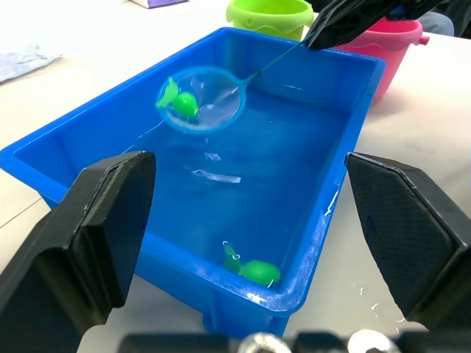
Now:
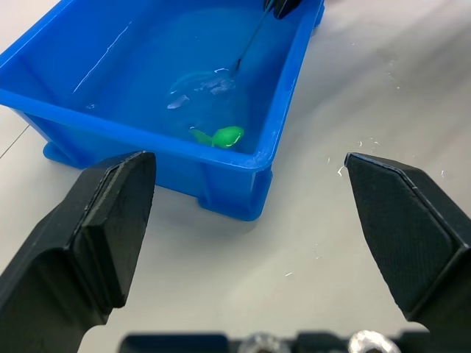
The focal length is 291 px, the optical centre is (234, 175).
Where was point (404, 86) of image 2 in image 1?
[454, 182]
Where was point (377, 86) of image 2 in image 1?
hidden
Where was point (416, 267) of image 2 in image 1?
on the gripper
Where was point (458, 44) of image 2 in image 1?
out of view
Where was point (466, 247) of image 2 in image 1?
on the gripper
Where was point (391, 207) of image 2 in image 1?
on the gripper
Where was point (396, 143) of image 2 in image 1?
hidden
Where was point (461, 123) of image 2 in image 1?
out of view
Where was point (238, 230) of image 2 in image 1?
hidden
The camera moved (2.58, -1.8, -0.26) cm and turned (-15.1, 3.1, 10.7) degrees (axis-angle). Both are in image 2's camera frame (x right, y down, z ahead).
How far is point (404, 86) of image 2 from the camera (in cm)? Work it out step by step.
In image 1: (454, 182)
Lens distortion: too large to triangulate
Estimated depth ≈ 28.3 cm
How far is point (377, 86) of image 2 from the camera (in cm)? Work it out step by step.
In image 1: hidden, so can't triangulate
Estimated depth ≈ 28.5 cm
